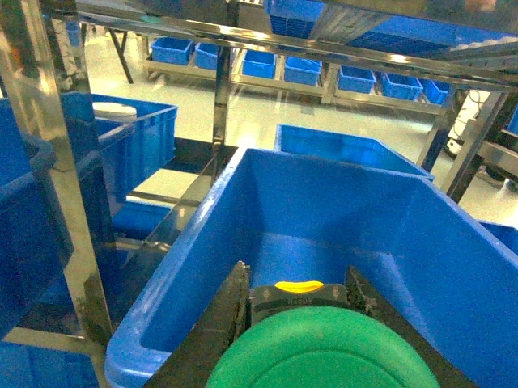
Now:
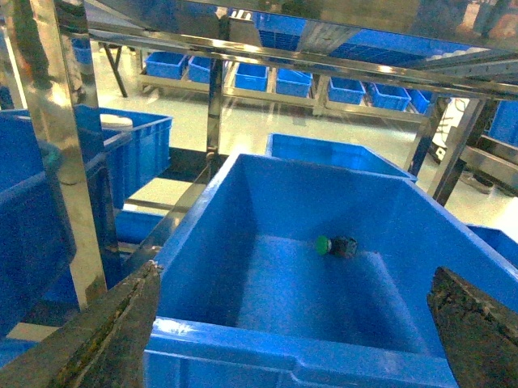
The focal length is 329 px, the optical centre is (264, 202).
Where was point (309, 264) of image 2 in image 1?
[318, 265]
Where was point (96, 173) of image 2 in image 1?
[90, 172]
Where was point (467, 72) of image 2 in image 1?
[500, 64]
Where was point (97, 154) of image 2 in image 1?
[90, 152]
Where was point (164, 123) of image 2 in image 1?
[169, 112]
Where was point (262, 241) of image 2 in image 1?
[270, 240]
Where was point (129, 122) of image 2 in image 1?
[133, 111]
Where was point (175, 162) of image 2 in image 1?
[180, 152]
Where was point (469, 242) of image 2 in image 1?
[495, 252]
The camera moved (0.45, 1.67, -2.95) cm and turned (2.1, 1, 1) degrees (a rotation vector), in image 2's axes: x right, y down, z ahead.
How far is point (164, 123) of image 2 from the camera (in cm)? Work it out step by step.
In image 1: (169, 112)
Lens distortion: small
With the camera's turn undone = (169, 112) rotated by (-2.1, -1, -1) degrees = (162, 126)
Disparity in y = 126 - 123 = 3 px, too small to triangulate
Depth by eye ≈ 100.1 cm
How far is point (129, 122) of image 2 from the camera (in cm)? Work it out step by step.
In image 1: (133, 111)
Lens distortion: small
With the camera's turn undone = (133, 111) rotated by (-2.1, -1, -1) degrees = (126, 126)
Disparity in y = 126 - 122 = 4 px, too small to triangulate
Depth by eye ≈ 100.7 cm
